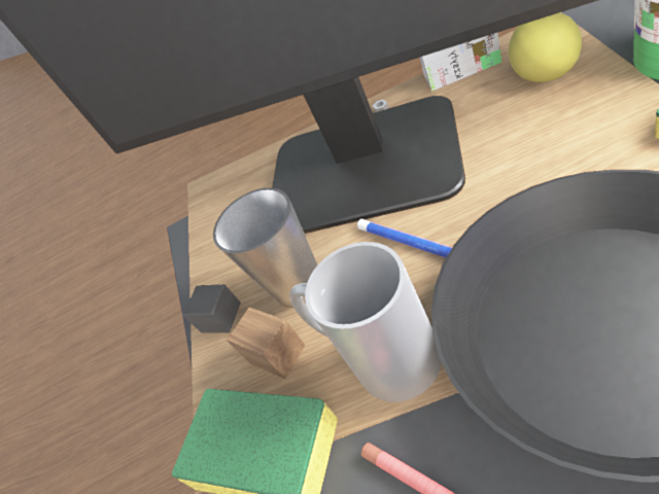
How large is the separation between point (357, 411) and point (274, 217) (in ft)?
0.629

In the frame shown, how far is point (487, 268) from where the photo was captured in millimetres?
449

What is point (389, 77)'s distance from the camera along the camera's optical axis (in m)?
2.095

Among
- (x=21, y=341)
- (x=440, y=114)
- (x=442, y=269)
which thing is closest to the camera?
(x=442, y=269)

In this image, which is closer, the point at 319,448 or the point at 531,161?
the point at 319,448

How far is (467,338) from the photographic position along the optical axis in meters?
0.416

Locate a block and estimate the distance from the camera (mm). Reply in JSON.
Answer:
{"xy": [267, 342], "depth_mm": 449}

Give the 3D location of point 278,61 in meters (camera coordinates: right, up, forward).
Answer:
(-0.048, 0.177, 0.516)

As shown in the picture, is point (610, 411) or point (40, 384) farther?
point (40, 384)

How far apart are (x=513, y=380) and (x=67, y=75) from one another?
49.6 cm

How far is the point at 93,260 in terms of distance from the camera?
2.055 metres

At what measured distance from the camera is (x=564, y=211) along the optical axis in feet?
1.472

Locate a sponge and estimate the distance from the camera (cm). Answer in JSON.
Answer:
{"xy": [256, 444], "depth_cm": 40.3}

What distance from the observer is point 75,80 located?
0.542m

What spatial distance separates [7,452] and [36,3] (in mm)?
1534

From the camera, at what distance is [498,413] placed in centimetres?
35.9

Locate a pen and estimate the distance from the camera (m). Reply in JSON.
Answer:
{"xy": [404, 238], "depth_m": 0.512}

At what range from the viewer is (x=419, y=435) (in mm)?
398

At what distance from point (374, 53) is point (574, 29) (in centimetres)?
21.2

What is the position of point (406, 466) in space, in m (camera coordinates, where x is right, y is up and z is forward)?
(0.053, -0.153, 0.378)
